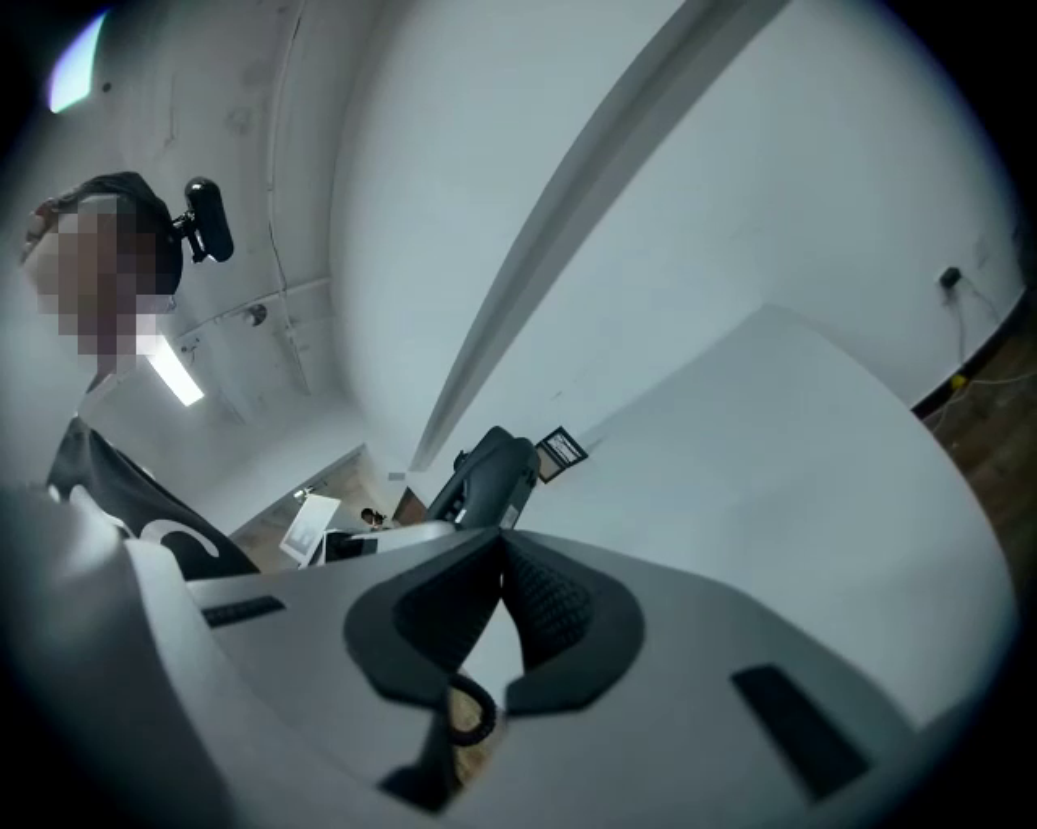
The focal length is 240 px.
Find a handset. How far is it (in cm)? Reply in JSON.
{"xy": [486, 475], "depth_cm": 19.4}
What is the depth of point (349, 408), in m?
2.589
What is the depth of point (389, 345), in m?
1.452
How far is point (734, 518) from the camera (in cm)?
23.5
